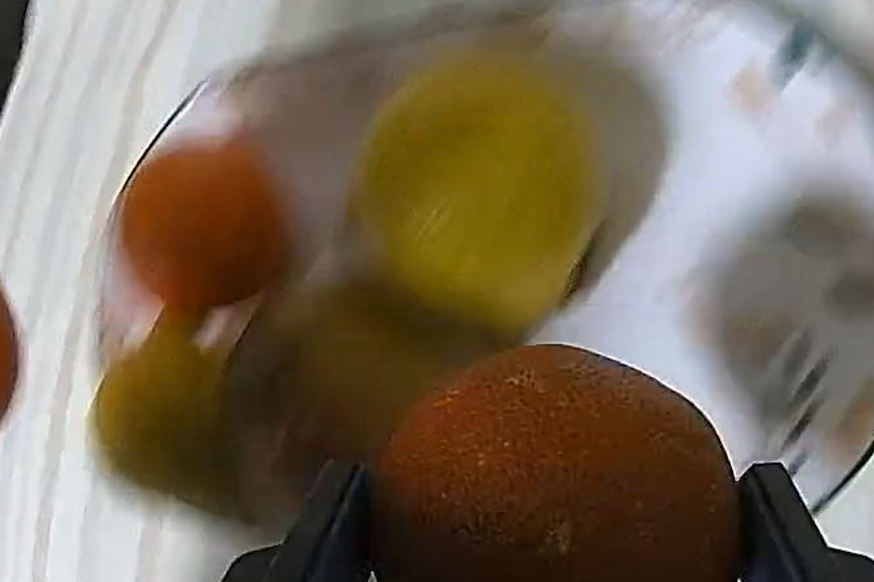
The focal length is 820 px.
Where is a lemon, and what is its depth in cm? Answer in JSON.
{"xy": [480, 176], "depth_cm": 17.5}
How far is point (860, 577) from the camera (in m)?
0.085
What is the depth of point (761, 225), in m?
0.202
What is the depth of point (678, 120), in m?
0.214
